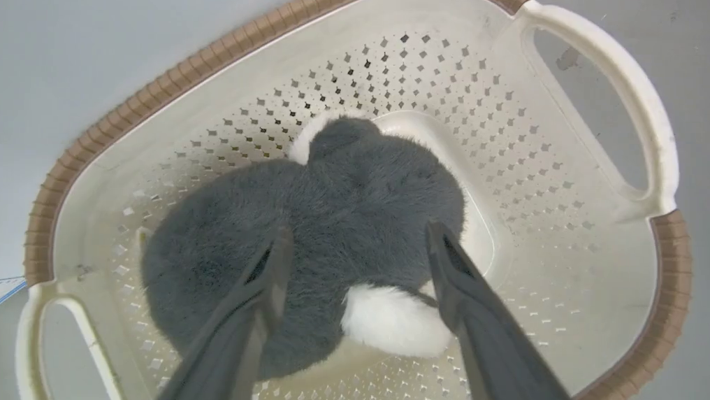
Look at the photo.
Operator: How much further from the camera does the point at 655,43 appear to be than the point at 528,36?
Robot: 12.6cm
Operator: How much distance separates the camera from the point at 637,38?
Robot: 31.0cm
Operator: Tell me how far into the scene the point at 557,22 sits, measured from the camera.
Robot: 16.5cm
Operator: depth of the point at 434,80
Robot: 26.2cm
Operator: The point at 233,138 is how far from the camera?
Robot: 24.7cm
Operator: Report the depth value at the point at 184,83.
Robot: 18.6cm
